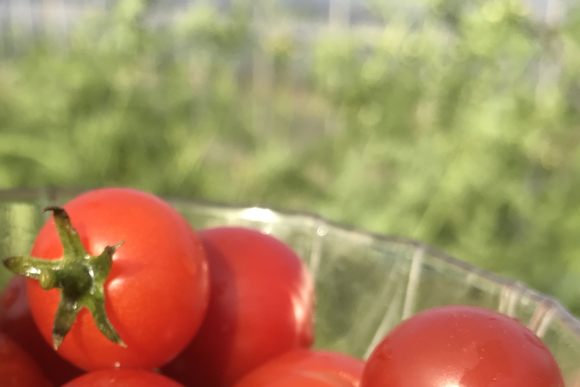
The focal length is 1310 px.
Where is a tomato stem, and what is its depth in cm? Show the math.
Location: (71, 279)
Endpoints: (44, 208), (122, 347)
Apparent size = sqrt((122 - 44)^2 + (347 - 208)^2) = 159 px
Real size ≈ 2.5 cm
Distance from the camera = focal length * real size / apparent size = 1310 * 2.5 / 159 = 20.6 cm
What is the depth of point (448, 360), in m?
0.196
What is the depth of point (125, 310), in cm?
21.2
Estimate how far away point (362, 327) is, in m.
0.258
